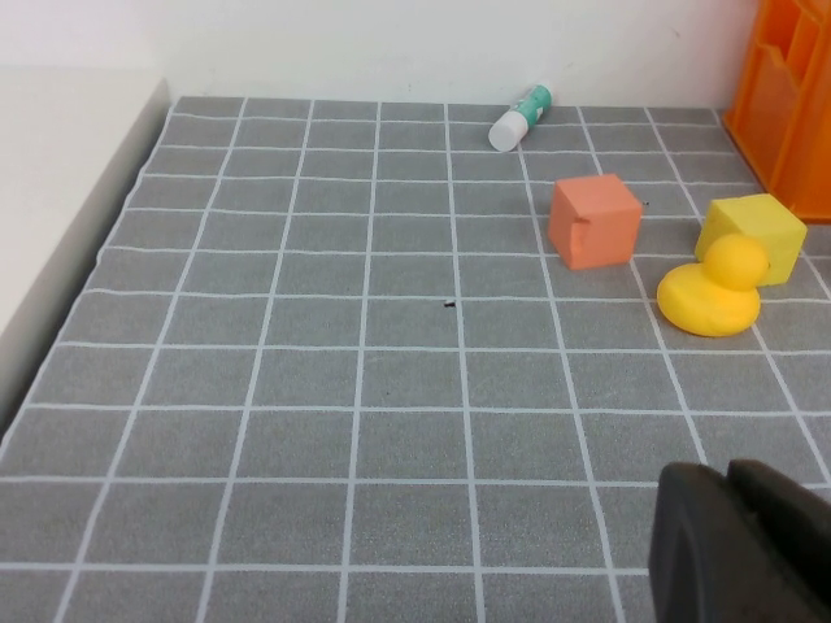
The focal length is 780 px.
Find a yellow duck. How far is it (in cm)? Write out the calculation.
Pixel: (710, 299)
Edge pixels: (701, 263), (745, 328)
Size in the image = √((745 − 701)² + (328 − 263)²) = 78 px
Real size ≈ 3.8 cm
Distance = focal length × real size ÷ size in the image = 780 × 3.8 ÷ 78 = 38.0 cm
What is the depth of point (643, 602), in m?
0.28
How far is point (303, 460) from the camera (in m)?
0.33
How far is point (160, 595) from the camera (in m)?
0.28
